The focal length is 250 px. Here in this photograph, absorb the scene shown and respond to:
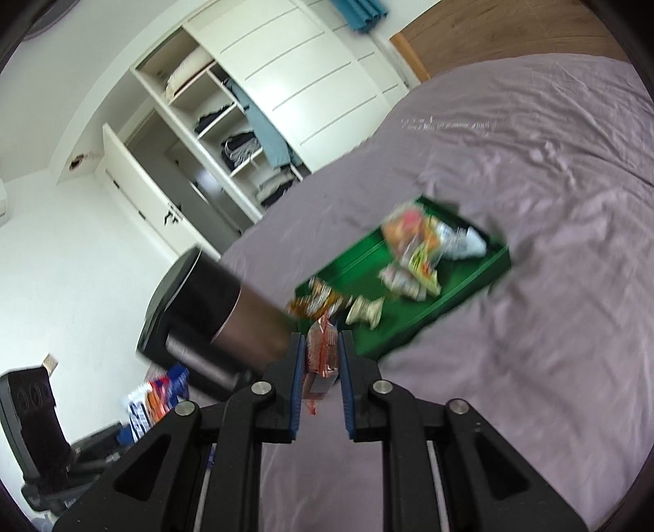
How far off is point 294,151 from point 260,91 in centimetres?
47.0

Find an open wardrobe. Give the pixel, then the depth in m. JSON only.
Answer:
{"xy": [229, 135], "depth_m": 1.646}

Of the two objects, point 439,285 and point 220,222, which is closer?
point 439,285

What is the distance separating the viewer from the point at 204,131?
1361mm

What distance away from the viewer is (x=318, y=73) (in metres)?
1.228

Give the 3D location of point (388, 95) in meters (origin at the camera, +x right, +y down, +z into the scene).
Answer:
(0.475, -1.218, 1.362)

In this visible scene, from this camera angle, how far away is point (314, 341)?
114 mm

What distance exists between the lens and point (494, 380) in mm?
171

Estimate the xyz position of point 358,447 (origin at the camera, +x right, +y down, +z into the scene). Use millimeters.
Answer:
(39, 171, 203)

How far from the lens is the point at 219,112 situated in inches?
55.16

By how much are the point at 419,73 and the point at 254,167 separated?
53.16 inches

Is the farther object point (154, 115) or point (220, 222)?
point (220, 222)

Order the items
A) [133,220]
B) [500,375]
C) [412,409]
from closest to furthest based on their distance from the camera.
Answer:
1. [412,409]
2. [500,375]
3. [133,220]

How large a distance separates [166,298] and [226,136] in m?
1.849

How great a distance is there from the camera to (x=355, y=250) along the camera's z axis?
449mm

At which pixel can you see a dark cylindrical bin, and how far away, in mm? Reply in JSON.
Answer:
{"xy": [216, 315], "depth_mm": 283}

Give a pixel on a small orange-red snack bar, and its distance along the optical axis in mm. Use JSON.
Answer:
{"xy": [321, 354], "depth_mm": 110}

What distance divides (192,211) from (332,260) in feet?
10.983

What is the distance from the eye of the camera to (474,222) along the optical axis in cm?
30.6

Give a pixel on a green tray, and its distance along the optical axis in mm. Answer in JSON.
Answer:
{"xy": [469, 278], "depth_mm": 245}

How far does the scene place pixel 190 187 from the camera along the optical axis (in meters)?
3.046
